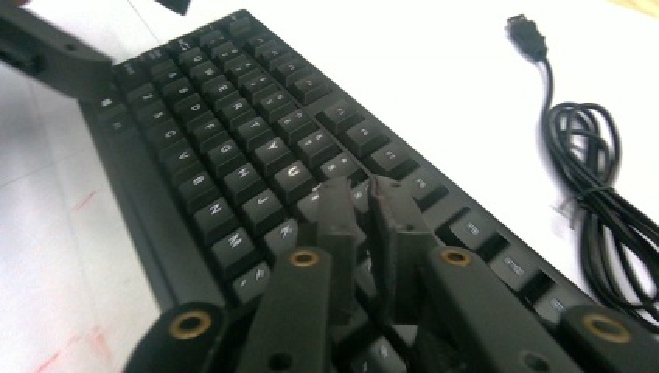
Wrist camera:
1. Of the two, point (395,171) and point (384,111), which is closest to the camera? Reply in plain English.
Point (395,171) is closer.
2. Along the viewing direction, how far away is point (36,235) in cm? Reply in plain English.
Roughly 16.7 centimeters.
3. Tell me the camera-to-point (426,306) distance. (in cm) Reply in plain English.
Maybe 7.2 centimeters.
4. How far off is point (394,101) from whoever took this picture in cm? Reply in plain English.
Estimated at 20.6 centimeters.
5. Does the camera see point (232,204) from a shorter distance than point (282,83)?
yes
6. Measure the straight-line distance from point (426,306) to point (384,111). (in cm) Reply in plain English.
I get 14.8 centimeters.
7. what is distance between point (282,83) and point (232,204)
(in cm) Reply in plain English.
It comes to 8.2 centimeters.
